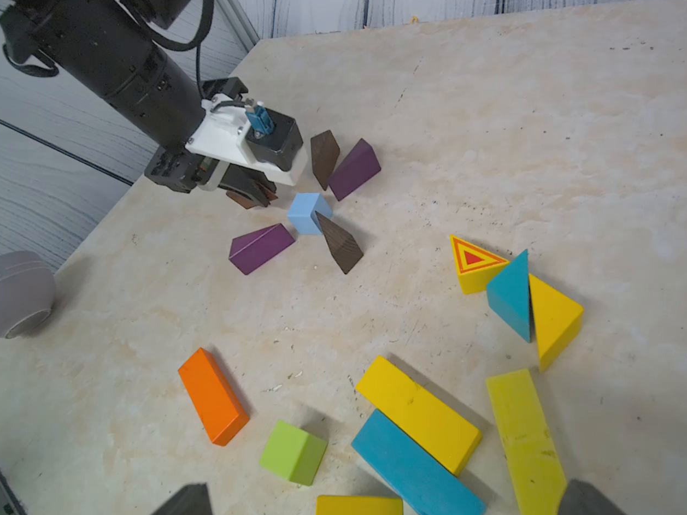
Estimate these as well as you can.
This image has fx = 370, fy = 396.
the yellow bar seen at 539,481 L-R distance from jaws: Right: 83 mm.
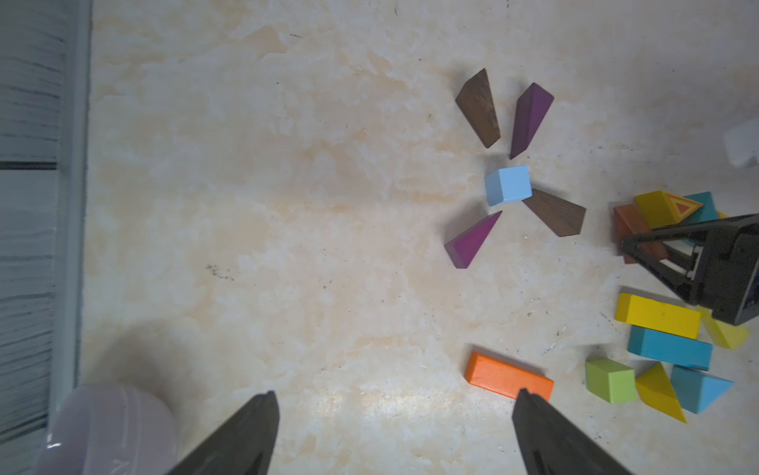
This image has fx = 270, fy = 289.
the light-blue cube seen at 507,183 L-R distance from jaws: Right: 114 mm.
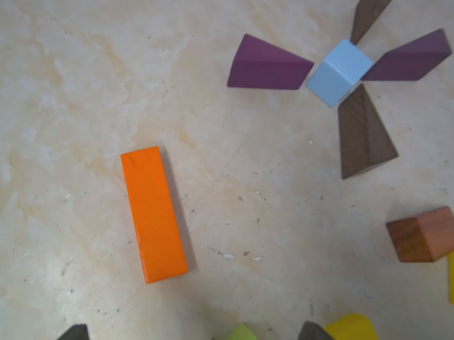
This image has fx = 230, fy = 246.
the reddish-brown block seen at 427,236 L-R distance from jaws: Right: 158 mm.
